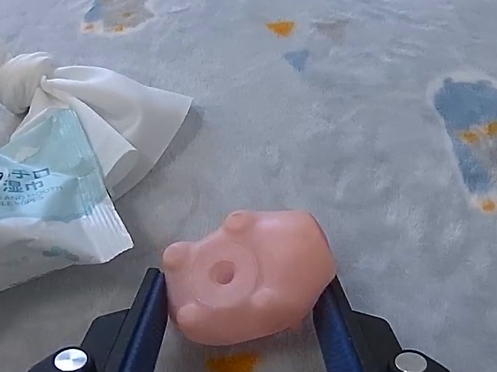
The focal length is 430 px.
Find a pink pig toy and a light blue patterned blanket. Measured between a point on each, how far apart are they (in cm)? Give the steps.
Pink pig toy: pixel (252, 274), depth ≈ 10.3 cm
Light blue patterned blanket: pixel (381, 54), depth ≈ 20.5 cm
Gap in the image plane ≈ 10.9 cm
Depth gap = 20.5 − 10.3 = 10.2 cm
Distance = √(gap in the image plane² + depth gap²) = √(10.9² + 10.2²) = 14.9 cm
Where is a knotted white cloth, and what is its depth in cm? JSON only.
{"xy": [73, 96], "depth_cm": 17.1}
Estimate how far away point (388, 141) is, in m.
0.169
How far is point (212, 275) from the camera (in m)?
0.106
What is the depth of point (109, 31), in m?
0.233
